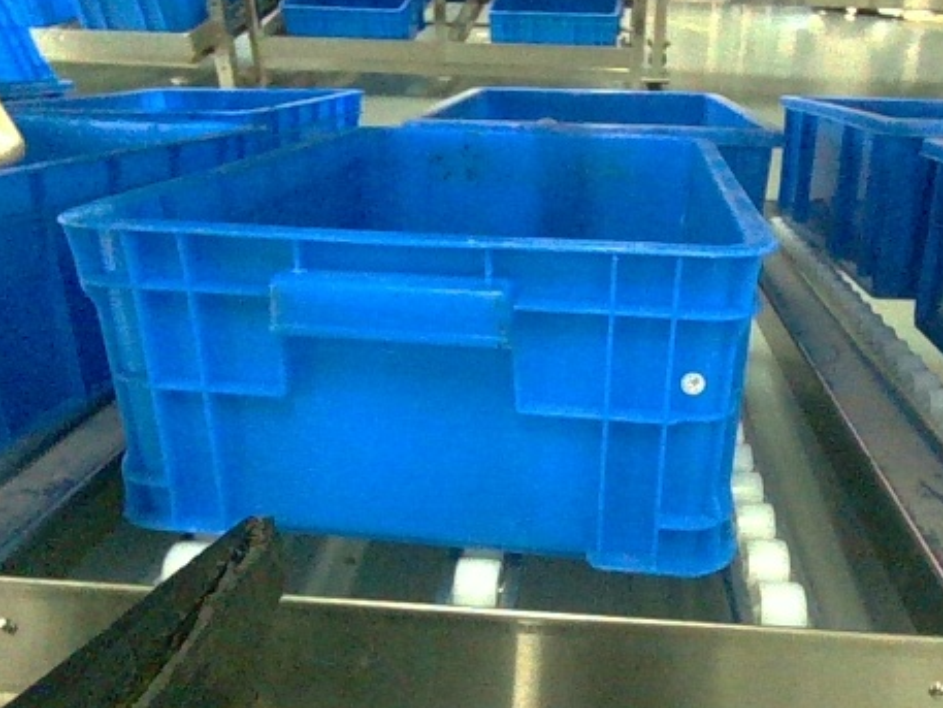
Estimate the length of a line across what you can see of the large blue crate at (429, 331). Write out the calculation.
Physical span ≈ 30.0 cm
Endpoints: (94, 300), (745, 361)
Span in the image = √((745 − 94)² + (361 − 300)²) = 654 px
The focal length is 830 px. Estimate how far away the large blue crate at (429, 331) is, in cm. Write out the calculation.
Depth = focal length × physical span ÷ span in the image = 830 × 30.0 ÷ 654 = 38.1 cm
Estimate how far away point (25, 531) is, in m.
0.399
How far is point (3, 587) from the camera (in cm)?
36.1
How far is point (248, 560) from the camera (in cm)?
8.9
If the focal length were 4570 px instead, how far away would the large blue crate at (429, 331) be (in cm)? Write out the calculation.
Depth = focal length × physical span ÷ span in the image = 4570 × 30.0 ÷ 654 = 209.6 cm
